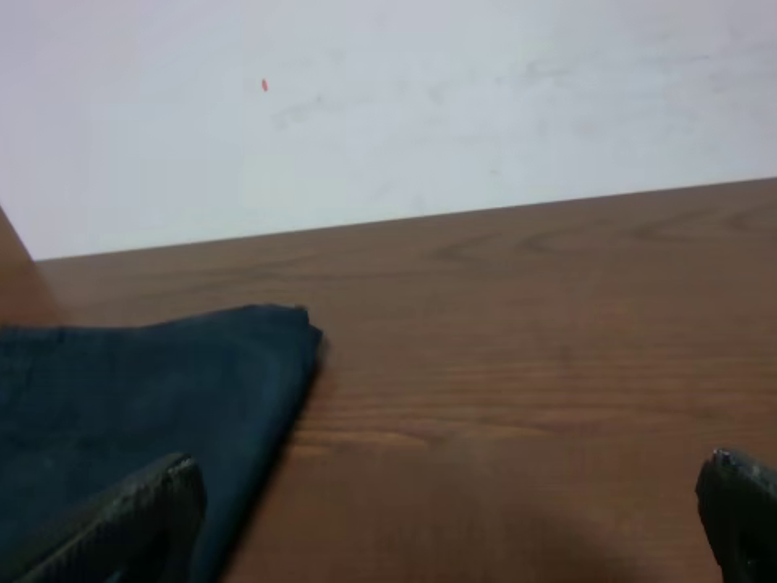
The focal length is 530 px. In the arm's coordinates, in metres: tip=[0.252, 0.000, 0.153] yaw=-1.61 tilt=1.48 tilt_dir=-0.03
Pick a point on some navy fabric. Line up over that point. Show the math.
Navy fabric: pixel (91, 399)
Spot straight below the gripper: below the picture
Gap right in the picture ≈ -0.259 m
Gap up in the picture ≈ 0.196 m
Picture right, in the arm's axes = (cos(yaw), sin(yaw)) = (cos(-1.61), sin(-1.61)) = (-0.039, -0.999)
Picture up, in the arm's axes = (-sin(yaw), cos(yaw)) = (0.999, -0.039)
Move = gap right × picture right + gap up × picture up = -0.259 × (-0.039, -0.999) + 0.196 × (0.999, -0.039) = (0.206, 0.251) m
New position = tip + move = (0.252, 0.000) + (0.206, 0.251) = (0.458, 0.251) m
Length of the move = √(0.206² + 0.251²) = 0.325 m
Lined up before moving (within 0.02 m)? 0.325 ≥ 0.02, so no
